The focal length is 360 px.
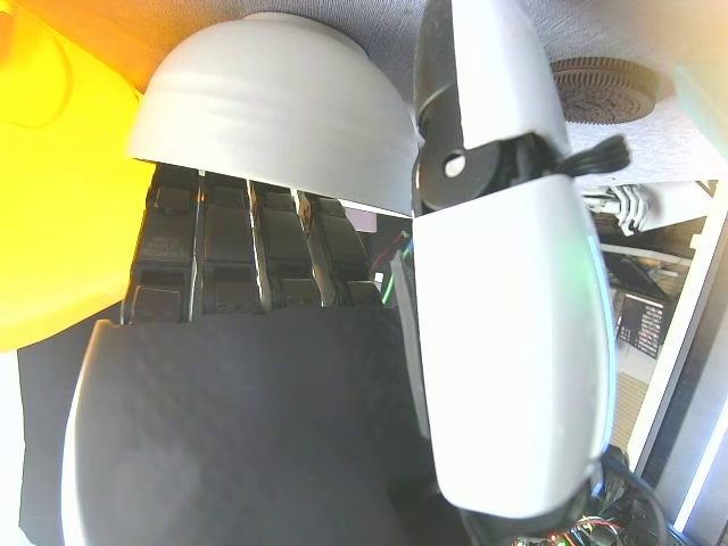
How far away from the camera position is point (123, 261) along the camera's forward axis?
20.0cm

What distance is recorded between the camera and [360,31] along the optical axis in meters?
0.13

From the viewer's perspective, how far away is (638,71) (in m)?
0.11
